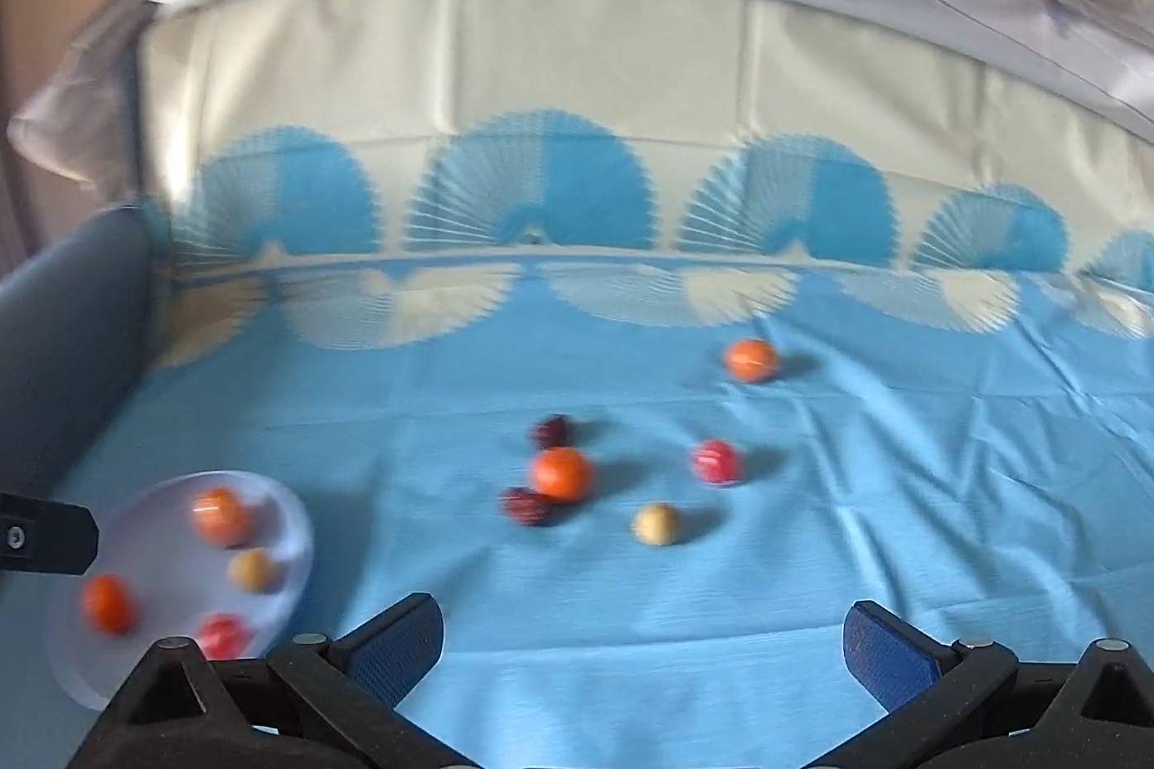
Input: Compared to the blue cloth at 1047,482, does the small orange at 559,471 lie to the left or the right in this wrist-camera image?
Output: left
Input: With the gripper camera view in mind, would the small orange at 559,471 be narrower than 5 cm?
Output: yes
